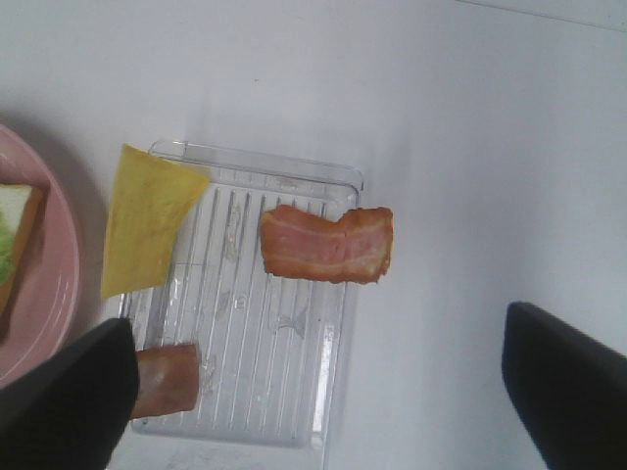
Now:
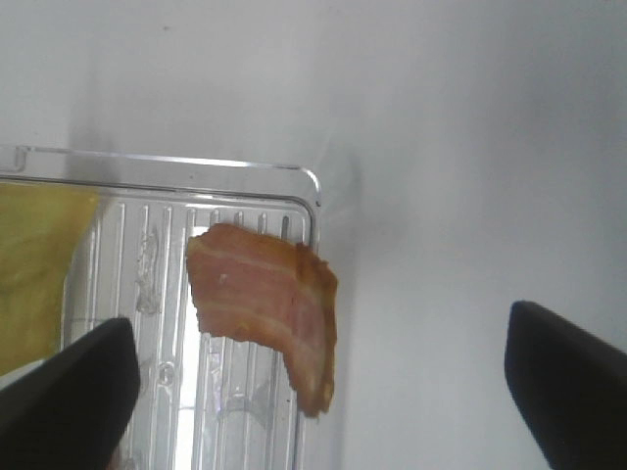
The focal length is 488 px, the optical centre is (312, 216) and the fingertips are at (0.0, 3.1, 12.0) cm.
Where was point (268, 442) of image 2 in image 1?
[305, 346]
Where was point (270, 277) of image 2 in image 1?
[315, 240]
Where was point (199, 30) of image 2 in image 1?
[277, 82]
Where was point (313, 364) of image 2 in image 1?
[371, 260]
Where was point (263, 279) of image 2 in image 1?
[310, 241]
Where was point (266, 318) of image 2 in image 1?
[312, 264]
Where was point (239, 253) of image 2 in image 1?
[295, 224]
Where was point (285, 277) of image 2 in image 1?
[326, 239]
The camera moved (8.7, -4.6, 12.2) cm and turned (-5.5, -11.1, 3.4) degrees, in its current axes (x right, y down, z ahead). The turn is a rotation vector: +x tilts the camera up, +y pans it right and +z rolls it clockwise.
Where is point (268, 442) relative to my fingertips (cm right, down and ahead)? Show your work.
In image 1: (305, 346)
Lens distortion: small
Without the rotation = (305, 346) rotated by (5.5, 11.1, -3.4) degrees = (406, 296)
Disparity in y = 296 - 442 = -146 px
Pixels from centre = 296 - 216 = 80 px
Depth = (focal length · move down - pixels from centre · move ahead) / disparity = (488 · (-4.6) - 80 · 12.2) / (-146) = (-2244.8 - 976) / (-146) = -3220.8 / (-146) = 22.1 cm
Right of the camera = (x - centre x) · depth / focal length = (268 - 312) · 22.1 / 488 = -2.0 cm
Down from the camera = (y - centre y) · depth / focal length = (442 - 216) · 22.1 / 488 = 10.2 cm
From the fingertips = (right, down, depth) - fingertips = (-2.0, 10.2, 22.1) - (0.0, 3.1, 12.0) = (-2.0, 7.1, 10.1) cm
Between the fingers? no
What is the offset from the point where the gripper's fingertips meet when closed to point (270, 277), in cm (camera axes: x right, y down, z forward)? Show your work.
In image 1: (315, 240)
Lens distortion: small
Without the rotation = (315, 240) rotated by (5.5, 11.1, -3.4) degrees = (411, 190)
Disparity in x = 411 - 270 = 141 px
Pixels from centre = 411 - 312 = 99 px
Depth = (focal length · move right - pixels from centre · move ahead) / disparity = (488 · 8.7 - 99 · 12.2) / 141 = (4245.6 - 1207.8) / 141 = 3037.8 / 141 = 21.5 cm
Right of the camera = (x - centre x) · depth / focal length = (270 - 312) · 21.5 / 488 = -1.9 cm
Down from the camera = (y - centre y) · depth / focal length = (277 - 216) · 21.5 / 488 = 2.7 cm
From the fingertips = (right, down, depth) - fingertips = (-1.9, 2.7, 21.5) - (0.0, 3.1, 12.0) = (-1.9, -0.4, 9.5) cm
Between the fingers? no
